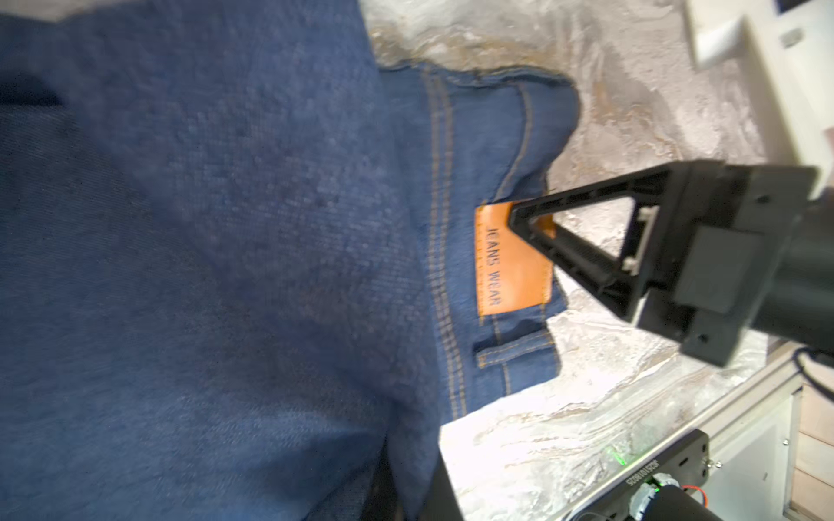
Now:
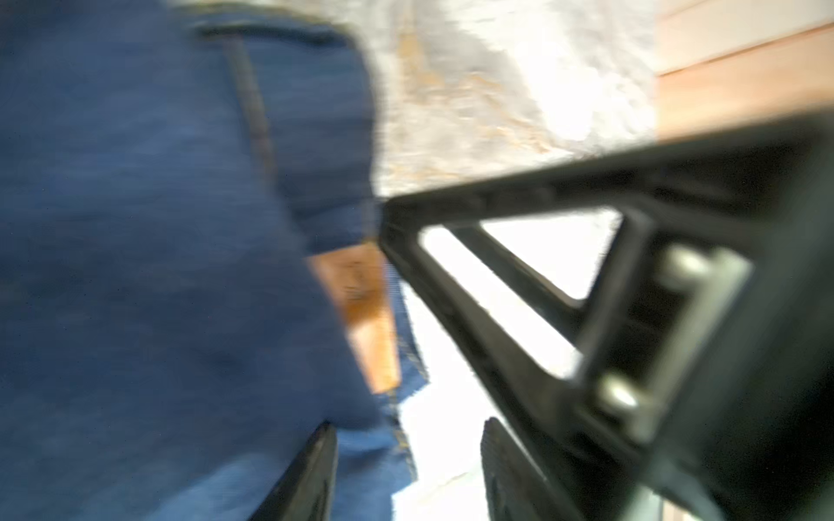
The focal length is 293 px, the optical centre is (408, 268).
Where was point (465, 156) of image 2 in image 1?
[622, 160]
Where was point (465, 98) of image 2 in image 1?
[627, 122]
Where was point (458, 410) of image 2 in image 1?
[592, 352]
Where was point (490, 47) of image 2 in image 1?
[647, 88]
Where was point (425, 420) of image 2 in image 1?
[570, 349]
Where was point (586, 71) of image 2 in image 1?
[719, 104]
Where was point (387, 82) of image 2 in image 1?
[584, 110]
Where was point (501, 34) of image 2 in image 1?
[656, 80]
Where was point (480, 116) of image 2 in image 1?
[635, 134]
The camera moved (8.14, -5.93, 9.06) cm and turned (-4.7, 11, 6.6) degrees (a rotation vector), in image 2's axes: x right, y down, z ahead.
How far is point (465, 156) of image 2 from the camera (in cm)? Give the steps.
In image 1: (622, 160)
Lens distortion: small
With the camera's turn undone = (622, 160) rotated by (4.7, -11, -6.6) degrees = (538, 126)
Shift in x = 538 - 465 = 73 px
Pixels from centre = 538 - 408 = 130 px
Depth = (focal length · move right - pixels from centre · move ahead) / shift = (293 · 8.14 - 130 · 9.06) / 73 = (2385.02 - 1177.8) / 73 = 1207.22 / 73 = 16.5 cm
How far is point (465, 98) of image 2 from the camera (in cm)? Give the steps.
In image 1: (627, 122)
Lens distortion: small, but non-square pixels can throw off triangulation
Depth by eye ≈ 15.6 cm
